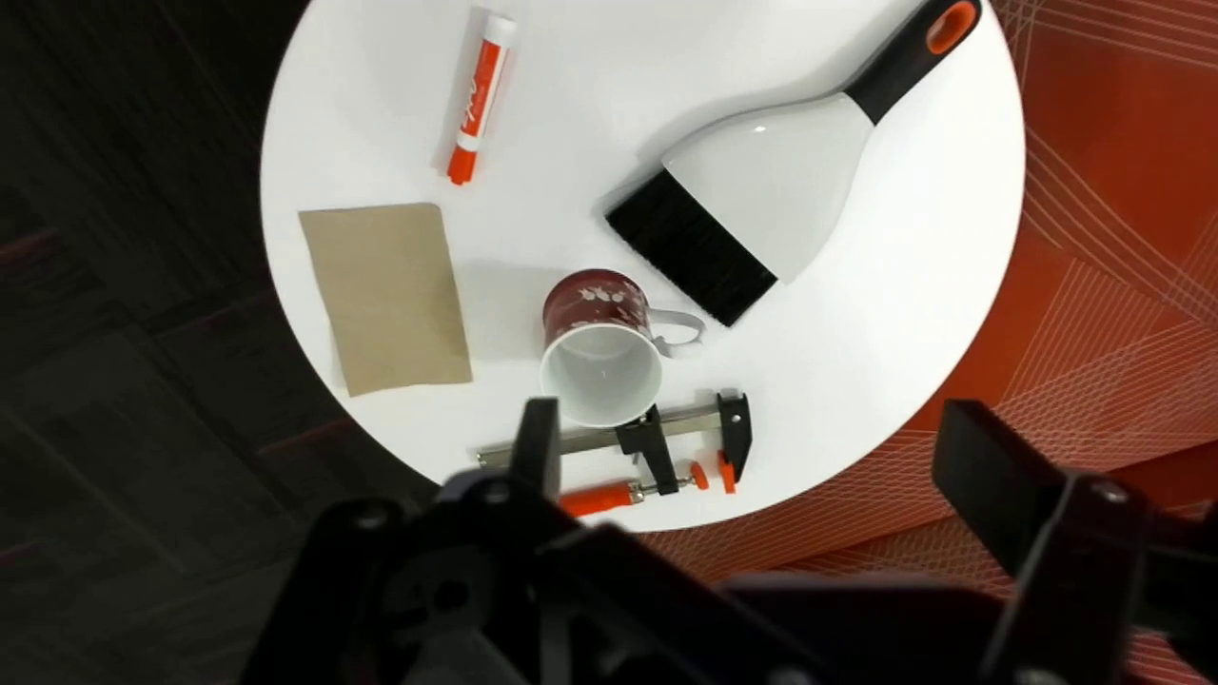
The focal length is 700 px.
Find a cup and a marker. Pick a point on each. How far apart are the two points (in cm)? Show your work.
Cup: at (602, 369), depth ≈ 57.4 cm
Marker: at (471, 131), depth ≈ 49.6 cm
Gap in the image plane ≈ 19.5 cm
Depth gap = 57.4 - 49.6 = 7.8 cm
Straight-line distance = √(gap in the image plane² + depth gap²) = √(19.5² + 7.8²) = 21.0 cm
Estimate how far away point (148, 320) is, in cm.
135.0
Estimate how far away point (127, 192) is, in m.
1.215
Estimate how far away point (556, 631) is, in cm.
9.7
